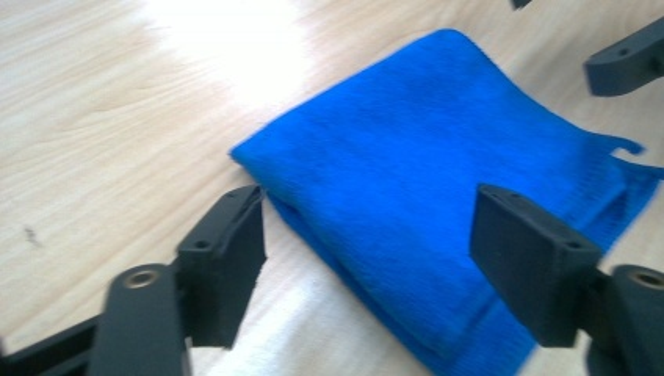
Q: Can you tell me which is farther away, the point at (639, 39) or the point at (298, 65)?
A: The point at (298, 65), by depth.
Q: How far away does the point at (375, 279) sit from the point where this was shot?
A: Close to 0.137m.
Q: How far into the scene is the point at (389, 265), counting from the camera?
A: Around 0.139m.
